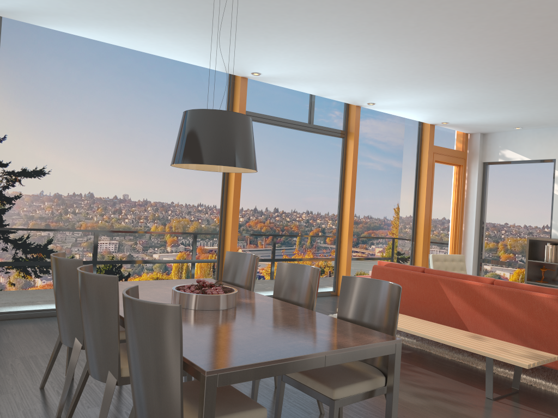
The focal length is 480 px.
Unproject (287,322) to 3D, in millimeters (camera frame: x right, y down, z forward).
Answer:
(52, 681, 2795)

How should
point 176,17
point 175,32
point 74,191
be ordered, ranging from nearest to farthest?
1. point 176,17
2. point 175,32
3. point 74,191

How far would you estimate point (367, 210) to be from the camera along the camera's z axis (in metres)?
8.42

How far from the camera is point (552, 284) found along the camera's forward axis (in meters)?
8.00

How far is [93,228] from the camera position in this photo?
5703 millimetres

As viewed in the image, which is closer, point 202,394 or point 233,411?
point 202,394

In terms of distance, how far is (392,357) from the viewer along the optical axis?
2.56 m

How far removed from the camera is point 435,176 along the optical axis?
369 inches

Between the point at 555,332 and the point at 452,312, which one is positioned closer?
the point at 555,332

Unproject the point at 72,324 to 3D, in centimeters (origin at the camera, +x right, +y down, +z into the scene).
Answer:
(-132, 77, 310)

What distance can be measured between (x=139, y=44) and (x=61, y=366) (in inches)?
140

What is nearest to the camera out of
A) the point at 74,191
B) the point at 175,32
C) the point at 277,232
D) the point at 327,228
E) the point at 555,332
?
the point at 555,332

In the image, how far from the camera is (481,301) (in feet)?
14.6

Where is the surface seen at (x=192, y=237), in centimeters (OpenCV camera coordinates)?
(-115, 43, 646)

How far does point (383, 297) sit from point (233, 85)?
458 centimetres

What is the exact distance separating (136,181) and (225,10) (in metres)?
2.51

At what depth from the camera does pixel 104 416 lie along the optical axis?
97.5 inches

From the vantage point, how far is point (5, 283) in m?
5.18

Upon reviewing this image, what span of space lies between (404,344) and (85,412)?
11.0 feet

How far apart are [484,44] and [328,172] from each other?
135 inches

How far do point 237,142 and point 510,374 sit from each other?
3.26 meters

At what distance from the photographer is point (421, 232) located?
9.09 meters

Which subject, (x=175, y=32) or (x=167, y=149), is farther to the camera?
(x=167, y=149)
